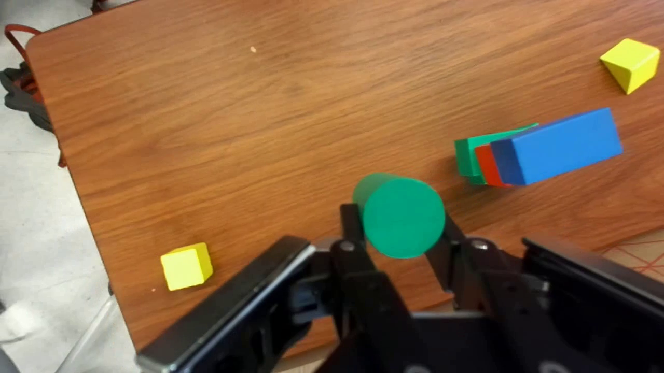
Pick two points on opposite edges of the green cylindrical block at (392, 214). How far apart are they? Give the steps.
Actual size ≈ 3.1 cm
Opposite edges: (364, 226), (440, 197)
Apparent size = √((440 − 364)² + (226 − 197)²) = 81 px
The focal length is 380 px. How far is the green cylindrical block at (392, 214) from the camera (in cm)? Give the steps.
Distance = focal length × actual size ÷ apparent size = 380 × 3.1 ÷ 81 = 14.5 cm
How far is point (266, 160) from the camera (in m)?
0.332
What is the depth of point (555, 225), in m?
0.335
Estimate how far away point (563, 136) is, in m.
0.216
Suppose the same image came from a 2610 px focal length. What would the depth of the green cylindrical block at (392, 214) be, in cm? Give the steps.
Distance = focal length × actual size ÷ apparent size = 2610 × 3.1 ÷ 81 = 99.9 cm
